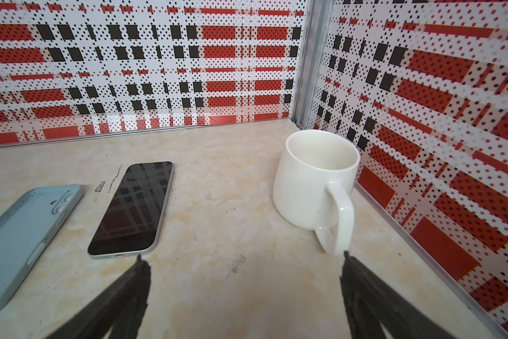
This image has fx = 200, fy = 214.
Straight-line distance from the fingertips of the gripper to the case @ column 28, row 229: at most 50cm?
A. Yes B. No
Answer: A.
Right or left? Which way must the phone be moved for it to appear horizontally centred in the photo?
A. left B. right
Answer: B.
